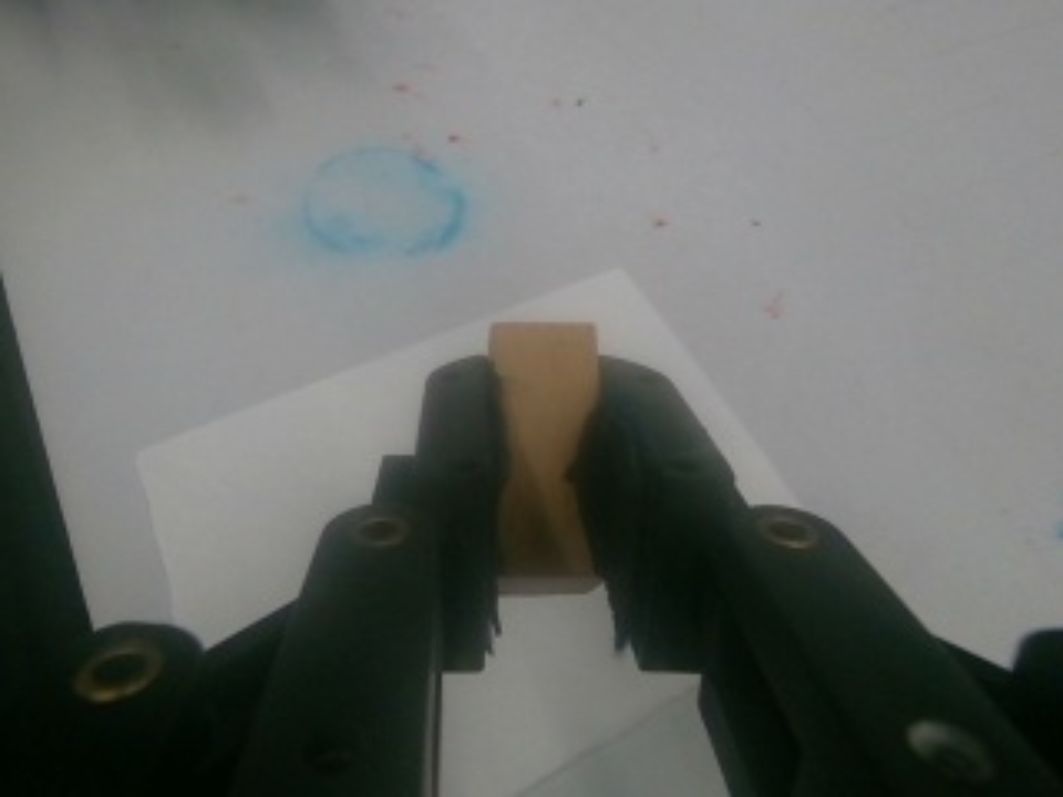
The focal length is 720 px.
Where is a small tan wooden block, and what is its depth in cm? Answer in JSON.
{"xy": [539, 353], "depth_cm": 10.4}
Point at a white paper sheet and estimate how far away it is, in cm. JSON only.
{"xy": [254, 479], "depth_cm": 17.3}
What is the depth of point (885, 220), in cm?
23.6
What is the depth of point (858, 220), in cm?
23.4
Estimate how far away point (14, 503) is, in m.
0.17
